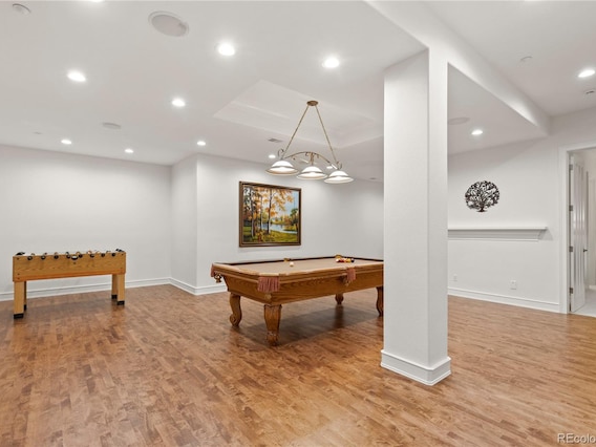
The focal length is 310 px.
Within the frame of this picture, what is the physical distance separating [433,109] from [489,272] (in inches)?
162

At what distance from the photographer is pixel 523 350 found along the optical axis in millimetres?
3229

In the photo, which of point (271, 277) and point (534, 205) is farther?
point (534, 205)

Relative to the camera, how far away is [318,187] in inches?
311

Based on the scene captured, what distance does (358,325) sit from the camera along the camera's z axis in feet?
13.4

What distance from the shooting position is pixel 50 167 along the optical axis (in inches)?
228

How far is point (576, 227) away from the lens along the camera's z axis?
492 cm

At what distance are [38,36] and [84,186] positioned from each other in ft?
14.4

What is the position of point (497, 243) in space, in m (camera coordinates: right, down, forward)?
(3.41, 0.35, 5.45)

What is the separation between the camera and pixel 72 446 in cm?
175

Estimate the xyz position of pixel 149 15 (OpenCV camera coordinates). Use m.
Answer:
(-1.06, -1.48, 2.20)

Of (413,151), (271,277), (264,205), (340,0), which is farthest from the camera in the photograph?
(264,205)

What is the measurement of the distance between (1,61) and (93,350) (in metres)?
2.85

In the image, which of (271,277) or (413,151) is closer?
(413,151)

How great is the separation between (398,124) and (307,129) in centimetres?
275

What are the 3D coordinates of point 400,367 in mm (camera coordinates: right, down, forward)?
(864, 1222, 2678)

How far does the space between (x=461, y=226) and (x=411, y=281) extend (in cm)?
400

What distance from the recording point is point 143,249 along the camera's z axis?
22.1 feet

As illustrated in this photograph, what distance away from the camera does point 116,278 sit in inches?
207

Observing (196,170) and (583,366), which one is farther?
(196,170)

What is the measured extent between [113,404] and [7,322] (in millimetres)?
3180

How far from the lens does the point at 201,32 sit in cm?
238

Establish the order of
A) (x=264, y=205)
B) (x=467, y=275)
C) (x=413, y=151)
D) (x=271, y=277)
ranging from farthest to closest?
(x=264, y=205) → (x=467, y=275) → (x=271, y=277) → (x=413, y=151)
